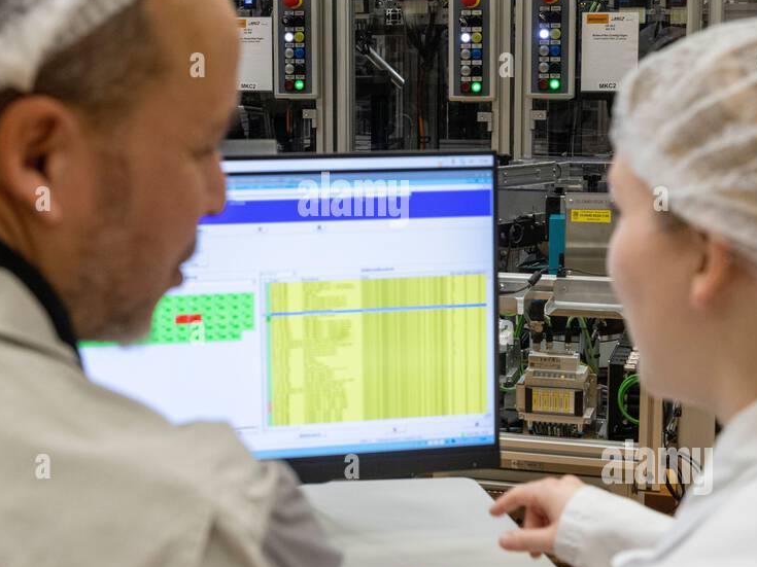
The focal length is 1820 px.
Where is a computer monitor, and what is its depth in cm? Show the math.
Pixel: (334, 318)
Edges: (93, 379), (494, 270)
Apparent size = sqrt((494 - 93)^2 + (379 - 270)^2) = 416 px
True size ≈ 38.1 cm
Depth = focal length * true size / apparent size = 1820 * 38.1 / 416 = 166.7 cm
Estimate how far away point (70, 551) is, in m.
1.021
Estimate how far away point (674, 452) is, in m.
1.873
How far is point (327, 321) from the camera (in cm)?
166.2
